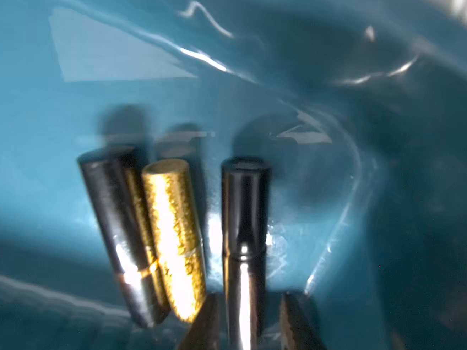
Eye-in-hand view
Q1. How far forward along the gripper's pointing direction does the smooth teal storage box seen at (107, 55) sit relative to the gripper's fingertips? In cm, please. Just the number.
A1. 3

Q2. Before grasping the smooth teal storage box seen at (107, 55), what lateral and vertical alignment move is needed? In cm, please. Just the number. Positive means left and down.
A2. [+5, -8]

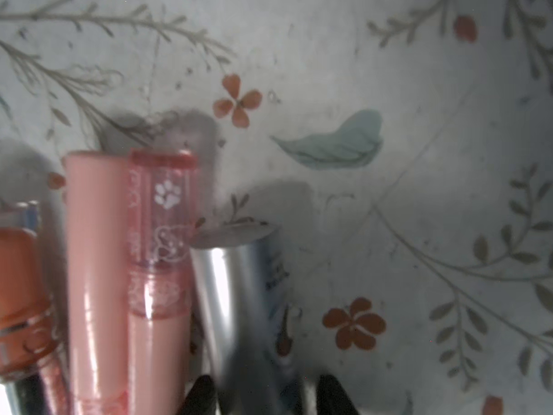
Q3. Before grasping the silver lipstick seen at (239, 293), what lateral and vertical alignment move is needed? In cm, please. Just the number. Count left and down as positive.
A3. [+1, -4]

